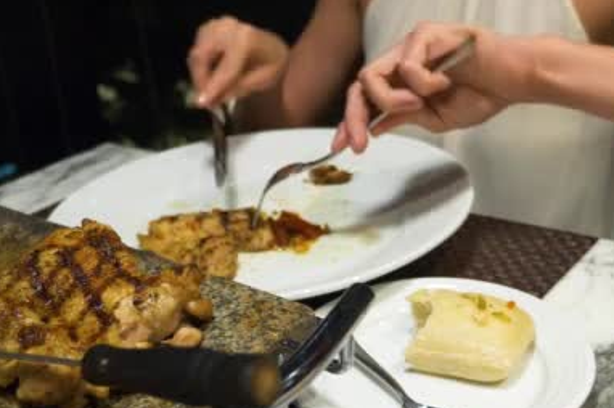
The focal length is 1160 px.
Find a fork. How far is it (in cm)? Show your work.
Pixel: (328, 156)
Endpoints: (249, 224), (474, 42)
Apparent size = sqrt((474 - 249)^2 + (224 - 42)^2) = 289 px
Physical size: about 20.2 cm
Distance = focal length * physical size / apparent size = 1160 * 20.2 / 289 = 81.1 cm
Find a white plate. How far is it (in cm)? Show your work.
Pixel: (356, 212)
Endpoints: (69, 196), (468, 212)
Apparent size = sqrt((468 - 69)^2 + (212 - 196)^2) = 399 px
Physical size: about 30.1 cm
Distance = focal length * physical size / apparent size = 1160 * 30.1 / 399 = 87.5 cm
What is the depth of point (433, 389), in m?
0.653
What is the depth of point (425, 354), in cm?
65.8
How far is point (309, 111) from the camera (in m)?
1.159
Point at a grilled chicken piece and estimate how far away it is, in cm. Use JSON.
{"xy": [69, 310], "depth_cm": 63.6}
